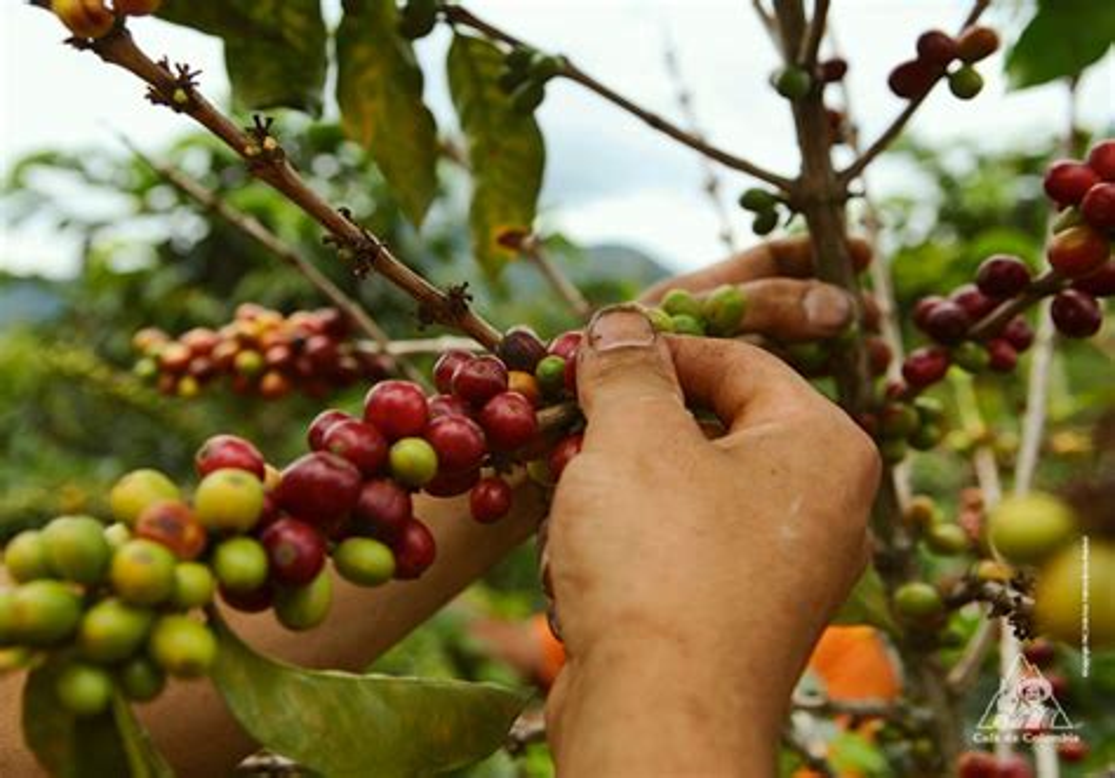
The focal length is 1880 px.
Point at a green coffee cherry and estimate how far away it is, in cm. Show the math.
Location: (114, 631)
Opposite edges: (78, 645), (149, 614)
Size in the image = sqrt((149 - 78)^2 + (645 - 614)^2) = 77 px
Physical size ≈ 1.4 cm
Depth = focal length * physical size / size in the image = 1880 * 1.4 / 77 = 34.2 cm
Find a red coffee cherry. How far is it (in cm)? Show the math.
Location: (318, 487)
Opposite edges: (276, 494), (361, 480)
Size in the image = sqrt((361 - 276)^2 + (494 - 480)^2) = 86 px
Physical size ≈ 1.6 cm
Depth = focal length * physical size / size in the image = 1880 * 1.6 / 86 = 35.0 cm
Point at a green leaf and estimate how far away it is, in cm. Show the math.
Location: (495, 149)
Opposite edges: (476, 38), (511, 257)
Size in the image = sqrt((511 - 476)^2 + (257 - 38)^2) = 222 px
Physical size ≈ 6.5 cm
Depth = focal length * physical size / size in the image = 1880 * 6.5 / 222 = 55.0 cm
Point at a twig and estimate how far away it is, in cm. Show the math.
Location: (290, 182)
Opposite edges: (107, 36), (492, 346)
Size in the image = sqrt((492 - 107)^2 + (346 - 36)^2) = 494 px
Physical size ≈ 10.5 cm
Depth = focal length * physical size / size in the image = 1880 * 10.5 / 494 = 40.0 cm
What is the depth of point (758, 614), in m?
0.362
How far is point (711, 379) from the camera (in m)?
0.413
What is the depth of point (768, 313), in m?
0.486
